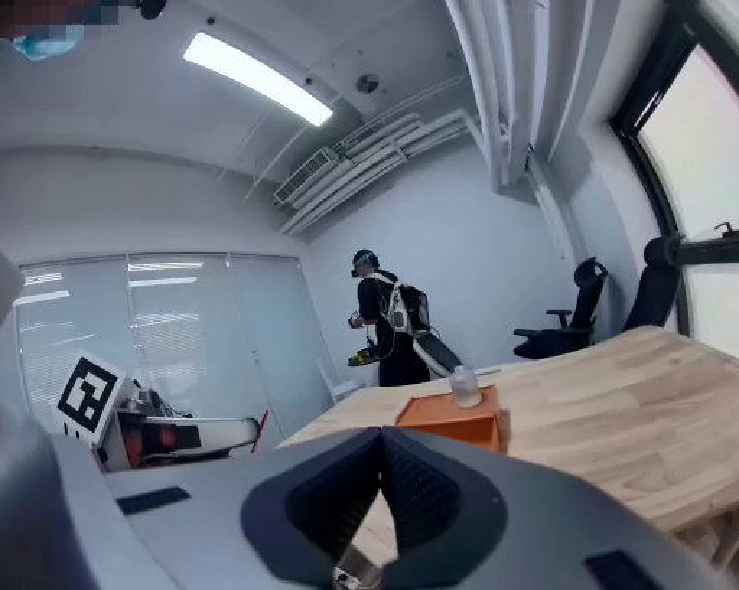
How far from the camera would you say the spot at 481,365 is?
209 centimeters
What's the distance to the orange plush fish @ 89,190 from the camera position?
not found
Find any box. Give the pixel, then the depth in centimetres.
452,417, 42 centimeters
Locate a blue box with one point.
not in this picture
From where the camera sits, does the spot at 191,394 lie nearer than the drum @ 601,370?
can't see any drum
